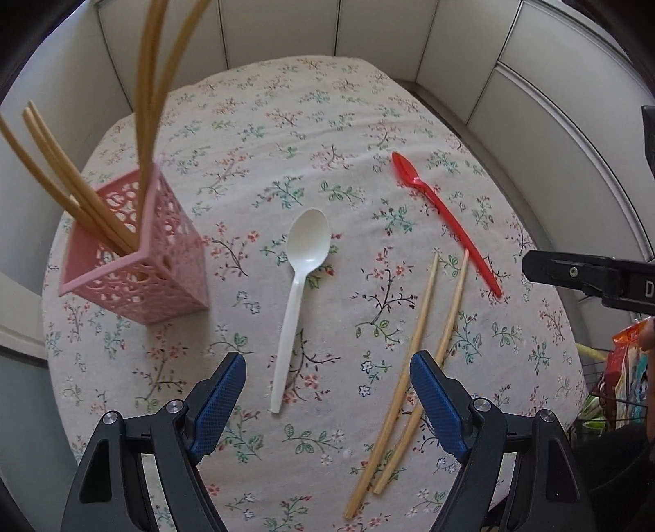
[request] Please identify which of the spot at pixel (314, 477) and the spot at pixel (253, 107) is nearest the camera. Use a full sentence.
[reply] Of the spot at pixel (314, 477) and the spot at pixel (253, 107), the camera is closer to the spot at pixel (314, 477).
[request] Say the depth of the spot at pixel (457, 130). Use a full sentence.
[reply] By my estimate, the spot at pixel (457, 130) is 81 cm from the camera.
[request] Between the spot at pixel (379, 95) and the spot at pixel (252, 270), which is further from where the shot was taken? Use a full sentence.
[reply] In this photo, of the spot at pixel (252, 270) and the spot at pixel (379, 95), the more distant one is the spot at pixel (379, 95).
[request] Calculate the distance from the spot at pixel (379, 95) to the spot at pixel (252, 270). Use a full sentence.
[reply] The spot at pixel (252, 270) lies at a distance from the spot at pixel (379, 95) of about 36 cm.
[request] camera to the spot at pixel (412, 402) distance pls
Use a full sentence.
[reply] The distance between the lens and the spot at pixel (412, 402) is 18 cm.
